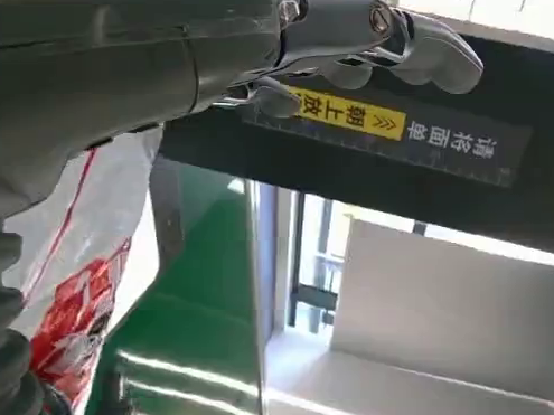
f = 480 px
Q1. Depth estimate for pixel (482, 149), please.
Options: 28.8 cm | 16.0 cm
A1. 28.8 cm

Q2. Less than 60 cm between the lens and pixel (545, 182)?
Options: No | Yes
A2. Yes

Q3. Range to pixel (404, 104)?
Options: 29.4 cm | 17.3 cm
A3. 29.4 cm

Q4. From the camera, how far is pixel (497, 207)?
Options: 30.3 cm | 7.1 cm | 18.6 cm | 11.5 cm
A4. 30.3 cm

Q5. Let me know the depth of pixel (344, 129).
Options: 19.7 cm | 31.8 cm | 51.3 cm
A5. 31.8 cm

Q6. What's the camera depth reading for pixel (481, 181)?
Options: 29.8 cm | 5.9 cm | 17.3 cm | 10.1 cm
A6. 29.8 cm

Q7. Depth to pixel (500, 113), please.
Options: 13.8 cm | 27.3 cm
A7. 27.3 cm

